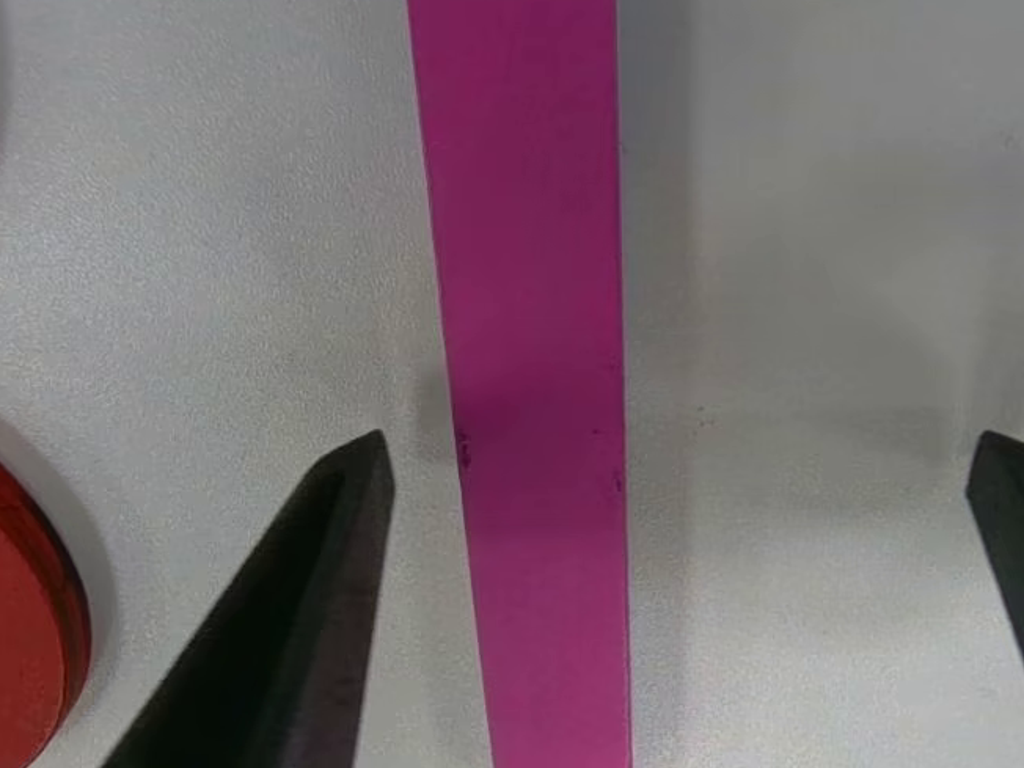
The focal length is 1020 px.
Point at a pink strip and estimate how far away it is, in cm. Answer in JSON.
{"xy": [537, 393], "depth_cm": 11.5}
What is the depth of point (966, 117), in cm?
10.9
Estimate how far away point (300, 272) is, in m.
0.12
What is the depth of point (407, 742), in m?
0.15
